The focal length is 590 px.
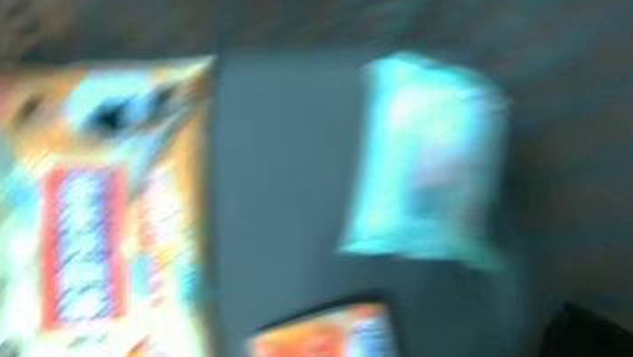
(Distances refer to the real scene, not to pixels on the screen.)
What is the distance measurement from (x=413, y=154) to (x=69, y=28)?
21.9 centimetres

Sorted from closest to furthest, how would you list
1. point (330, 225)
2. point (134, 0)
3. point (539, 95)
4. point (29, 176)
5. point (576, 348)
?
1. point (576, 348)
2. point (134, 0)
3. point (29, 176)
4. point (539, 95)
5. point (330, 225)

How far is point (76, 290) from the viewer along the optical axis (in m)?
0.313

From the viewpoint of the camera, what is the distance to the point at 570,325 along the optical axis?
0.308 feet

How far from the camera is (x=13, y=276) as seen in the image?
0.305 metres

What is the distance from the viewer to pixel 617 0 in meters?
0.283

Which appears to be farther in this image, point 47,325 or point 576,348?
point 47,325

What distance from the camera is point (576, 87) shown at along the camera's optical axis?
0.323 meters

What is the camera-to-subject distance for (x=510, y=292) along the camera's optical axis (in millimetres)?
387

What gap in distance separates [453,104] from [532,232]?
0.091m

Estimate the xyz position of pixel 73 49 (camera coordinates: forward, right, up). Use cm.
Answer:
(32.8, -14.3, 7.5)

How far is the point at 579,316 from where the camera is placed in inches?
3.65

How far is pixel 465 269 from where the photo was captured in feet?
1.285

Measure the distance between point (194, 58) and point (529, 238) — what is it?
232mm

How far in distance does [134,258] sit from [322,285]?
115 millimetres

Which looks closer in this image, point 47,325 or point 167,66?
point 47,325

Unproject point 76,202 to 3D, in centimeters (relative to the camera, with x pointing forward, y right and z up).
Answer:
(32.1, -13.5, -1.3)

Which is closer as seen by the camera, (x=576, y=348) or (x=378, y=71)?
(x=576, y=348)

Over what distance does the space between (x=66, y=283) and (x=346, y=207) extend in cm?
17.3

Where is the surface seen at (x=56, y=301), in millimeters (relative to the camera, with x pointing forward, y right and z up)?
(309, -140, -66)

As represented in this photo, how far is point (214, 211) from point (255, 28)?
0.114 meters

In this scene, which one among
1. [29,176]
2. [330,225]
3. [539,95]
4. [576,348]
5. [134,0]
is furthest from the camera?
[330,225]

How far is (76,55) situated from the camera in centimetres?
33.4
